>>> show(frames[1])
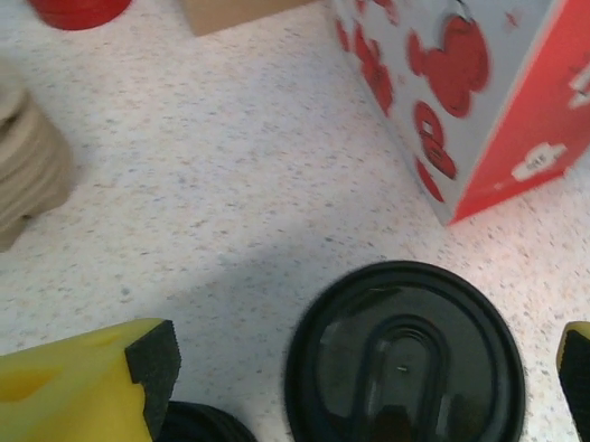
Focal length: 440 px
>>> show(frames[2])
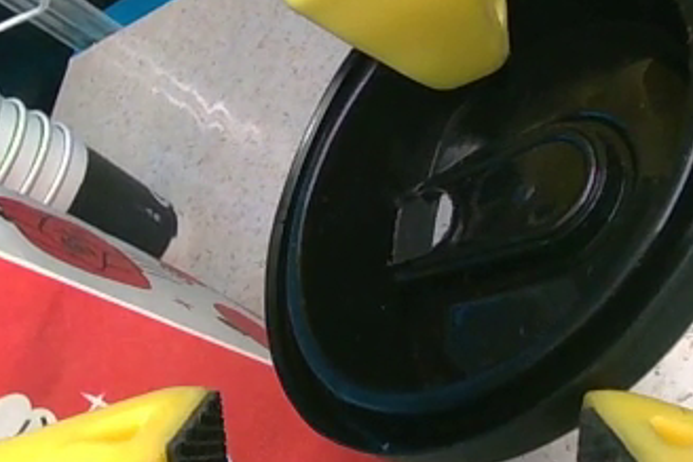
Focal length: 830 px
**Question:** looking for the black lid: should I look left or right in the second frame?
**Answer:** right

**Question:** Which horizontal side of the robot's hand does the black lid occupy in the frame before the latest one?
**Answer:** right

